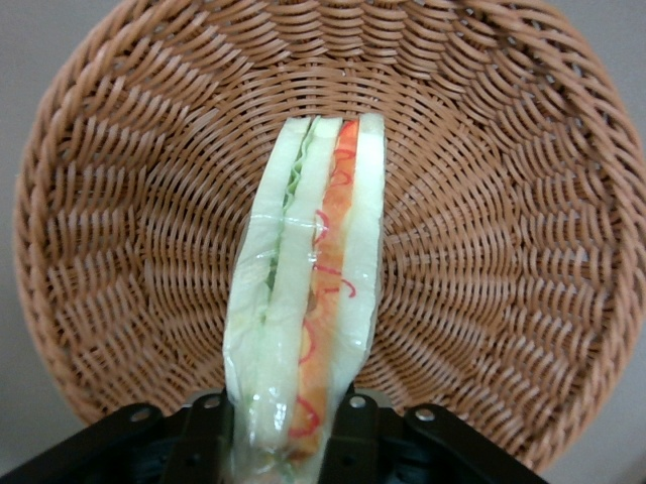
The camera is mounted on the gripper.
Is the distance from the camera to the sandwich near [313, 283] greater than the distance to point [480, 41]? Nope.
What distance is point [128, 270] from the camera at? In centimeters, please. About 22.5cm.
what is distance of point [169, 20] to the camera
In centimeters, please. Estimated at 16.1cm.
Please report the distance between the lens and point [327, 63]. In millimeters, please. 198mm or so.
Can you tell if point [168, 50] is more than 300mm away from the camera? Nope.
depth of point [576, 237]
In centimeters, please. The camera is 18.9cm from point [576, 237].
